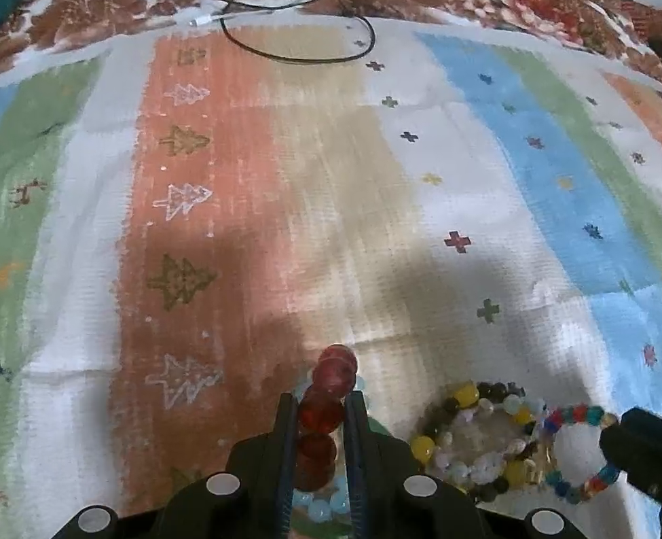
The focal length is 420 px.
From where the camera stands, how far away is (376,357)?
0.237 m

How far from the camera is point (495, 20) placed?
561mm

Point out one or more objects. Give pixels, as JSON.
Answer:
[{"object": "multicolour bead bracelet", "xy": [581, 455]}]

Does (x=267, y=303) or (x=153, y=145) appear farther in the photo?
(x=153, y=145)

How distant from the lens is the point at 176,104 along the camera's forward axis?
34.3 centimetres

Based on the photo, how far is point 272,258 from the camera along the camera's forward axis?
0.266 m

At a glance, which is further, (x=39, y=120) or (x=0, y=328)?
(x=39, y=120)

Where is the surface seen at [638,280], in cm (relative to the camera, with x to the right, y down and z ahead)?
(26.6, 0.3, 29.0)

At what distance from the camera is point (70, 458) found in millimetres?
176

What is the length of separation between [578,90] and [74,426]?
0.665 m

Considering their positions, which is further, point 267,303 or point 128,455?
point 267,303

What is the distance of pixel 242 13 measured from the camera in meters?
0.460

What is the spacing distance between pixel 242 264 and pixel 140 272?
0.067m

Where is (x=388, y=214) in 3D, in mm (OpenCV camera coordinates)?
(41, -40, 296)

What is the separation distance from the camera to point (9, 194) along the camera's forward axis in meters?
0.275

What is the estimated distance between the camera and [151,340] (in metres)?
0.223

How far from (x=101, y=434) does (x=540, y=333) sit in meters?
0.275

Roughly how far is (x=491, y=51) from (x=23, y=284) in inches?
23.03
